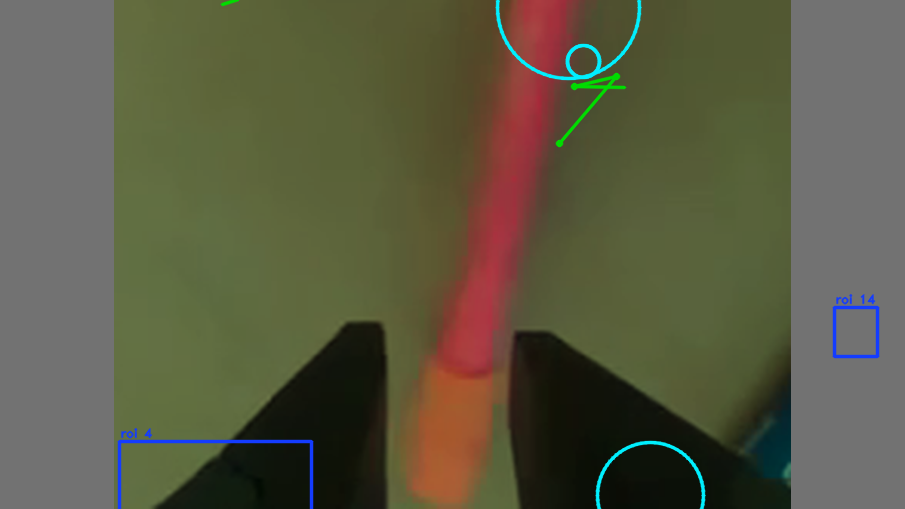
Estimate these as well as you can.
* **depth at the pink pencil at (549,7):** 11.5 cm
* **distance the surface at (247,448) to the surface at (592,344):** 7.3 cm
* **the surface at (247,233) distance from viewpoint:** 13.5 cm
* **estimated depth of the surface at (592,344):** 13.9 cm
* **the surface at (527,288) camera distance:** 13.5 cm
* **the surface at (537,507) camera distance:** 10.4 cm
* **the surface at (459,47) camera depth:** 12.1 cm
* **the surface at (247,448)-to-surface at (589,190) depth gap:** 5.4 cm
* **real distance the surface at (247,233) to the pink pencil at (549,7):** 5.1 cm
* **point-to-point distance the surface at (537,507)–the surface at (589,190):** 4.2 cm
